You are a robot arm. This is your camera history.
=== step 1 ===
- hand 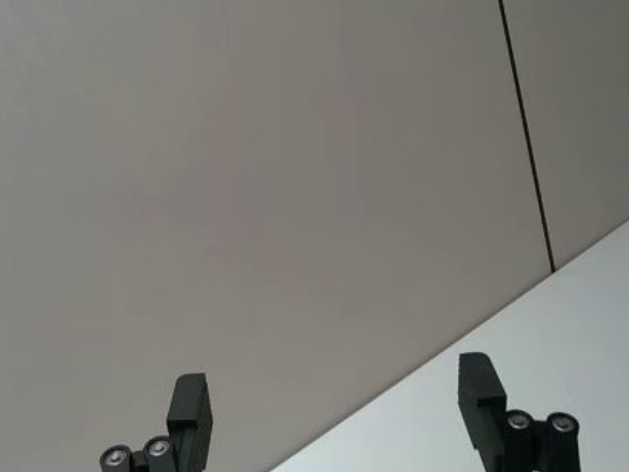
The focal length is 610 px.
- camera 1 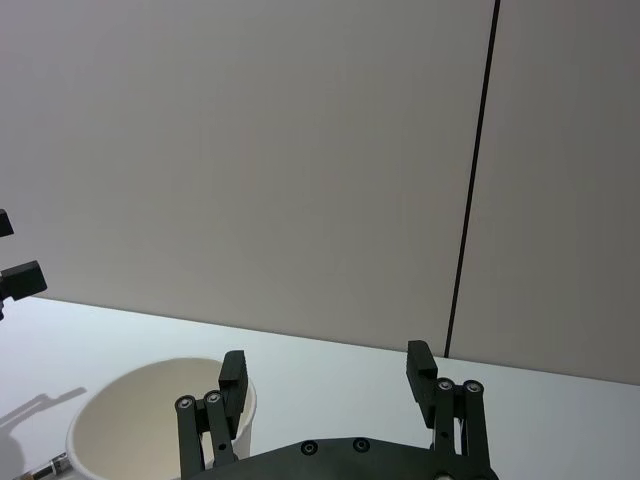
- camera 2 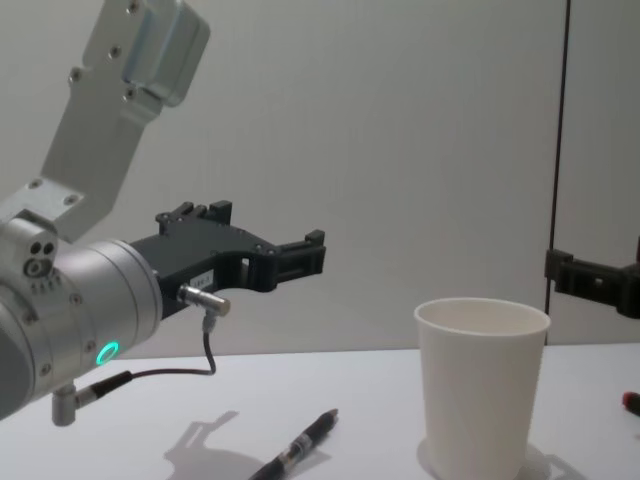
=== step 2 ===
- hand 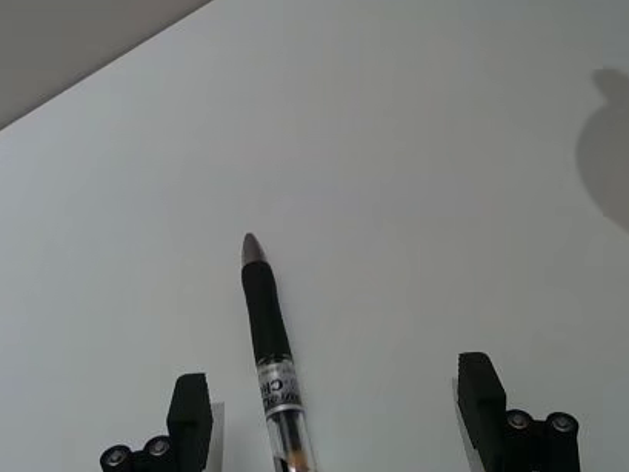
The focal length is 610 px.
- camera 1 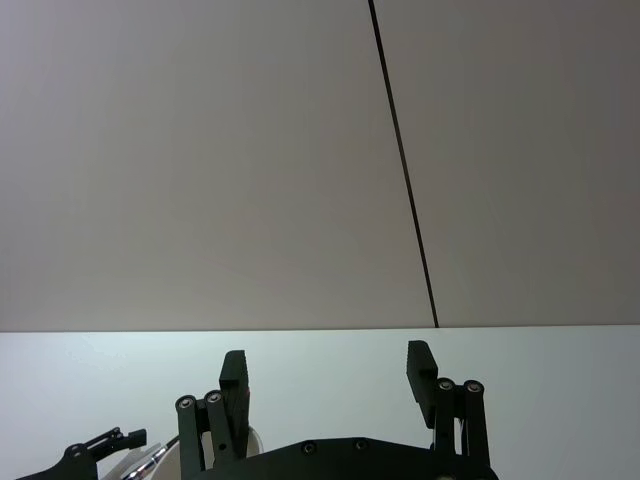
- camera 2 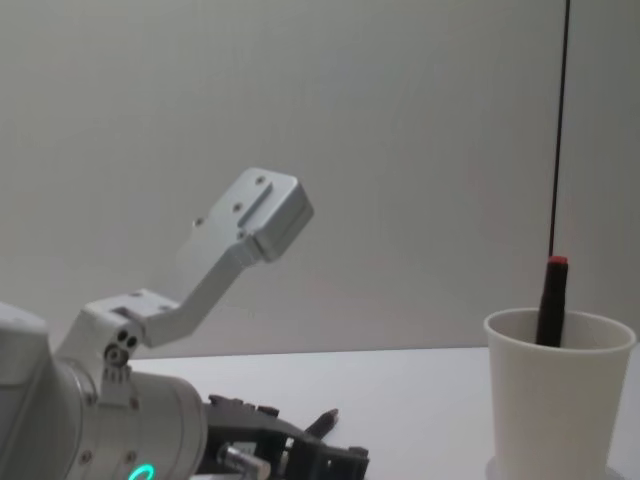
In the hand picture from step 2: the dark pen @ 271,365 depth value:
19.8 centimetres.
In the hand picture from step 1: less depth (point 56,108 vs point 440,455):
Point 56,108.
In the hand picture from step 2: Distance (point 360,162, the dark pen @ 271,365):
10.7 centimetres.
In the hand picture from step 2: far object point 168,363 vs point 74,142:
Point 74,142.
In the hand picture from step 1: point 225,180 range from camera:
36.1 centimetres.
